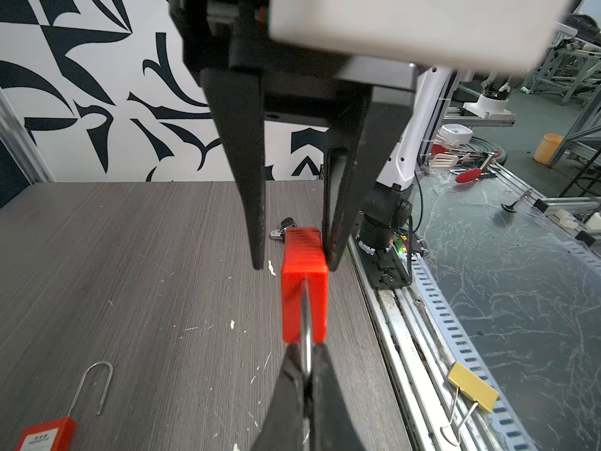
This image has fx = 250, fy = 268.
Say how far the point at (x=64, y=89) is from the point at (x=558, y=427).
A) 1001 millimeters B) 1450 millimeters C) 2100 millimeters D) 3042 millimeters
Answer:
A
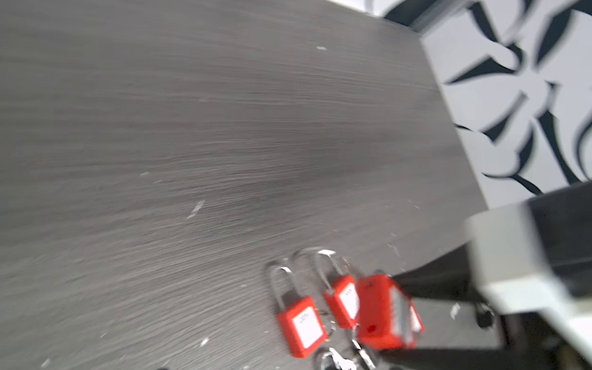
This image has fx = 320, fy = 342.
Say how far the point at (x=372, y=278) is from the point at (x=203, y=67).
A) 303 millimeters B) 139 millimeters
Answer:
A
